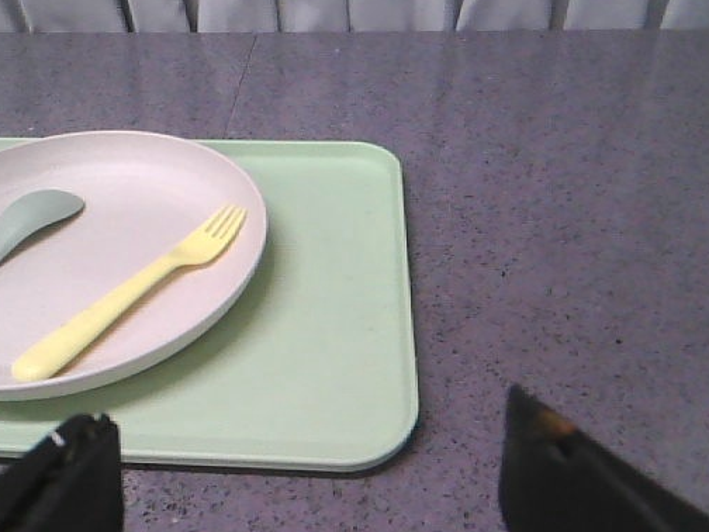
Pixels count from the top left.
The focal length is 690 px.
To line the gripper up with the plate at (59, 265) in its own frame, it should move 14.2 cm to the left and 7.0 cm down.
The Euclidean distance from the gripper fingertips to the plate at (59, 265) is 32.6 cm.
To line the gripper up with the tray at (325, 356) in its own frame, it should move 1.2 cm to the right and 9.3 cm down.
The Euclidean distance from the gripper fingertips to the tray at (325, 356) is 23.3 cm.
